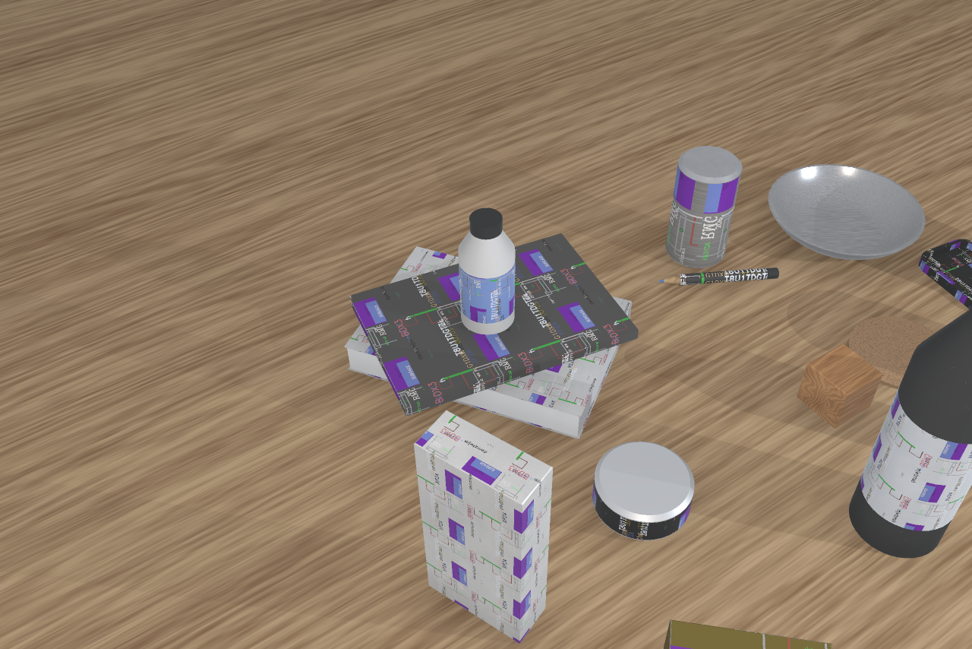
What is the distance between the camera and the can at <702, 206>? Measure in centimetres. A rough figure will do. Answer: roughly 100 cm
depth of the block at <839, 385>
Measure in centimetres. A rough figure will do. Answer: roughly 87 cm
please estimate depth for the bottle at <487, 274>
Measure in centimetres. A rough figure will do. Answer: roughly 87 cm
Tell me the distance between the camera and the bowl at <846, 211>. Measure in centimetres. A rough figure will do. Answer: roughly 112 cm
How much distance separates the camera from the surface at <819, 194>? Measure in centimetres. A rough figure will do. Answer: roughly 114 cm
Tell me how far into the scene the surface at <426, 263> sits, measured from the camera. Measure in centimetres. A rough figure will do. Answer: roughly 102 cm
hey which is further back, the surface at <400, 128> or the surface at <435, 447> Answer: the surface at <400, 128>
